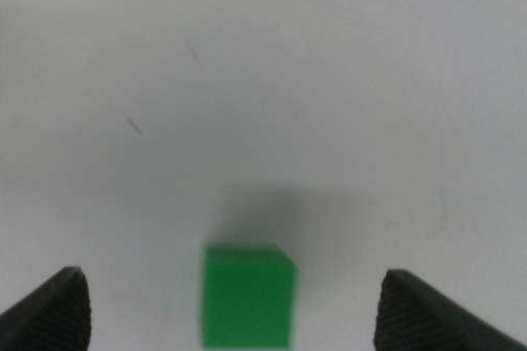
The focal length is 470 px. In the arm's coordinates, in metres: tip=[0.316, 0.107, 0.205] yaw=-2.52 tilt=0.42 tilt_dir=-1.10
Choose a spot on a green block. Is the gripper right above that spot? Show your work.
Green block: at (248, 273)
Spot straight below the gripper: (198, 247)
Gap right in the picture: about 0.024 m
Gap up in the picture: about -0.009 m
Picture right, in the arm's axes = (cos(yaw), sin(yaw)) = (cos(-2.52), sin(-2.52)) = (-0.813, -0.582)
Picture up, in the arm's axes = (-sin(yaw), cos(yaw)) = (0.582, -0.813)
Move = gap right * picture right + gap up * picture up = 0.024 * (-0.813, -0.582) + (-0.009) * (0.582, -0.813) = (-0.025, -0.007) m
New position = tip + move = (0.316, 0.107) + (-0.025, -0.007) = (0.291, 0.100) m
Length of the move = sqrt((-0.025)^2 + (-0.007)^2) = 0.026 m
Lined up (within 0.02 m)? 0.026 >= 0.02, so no
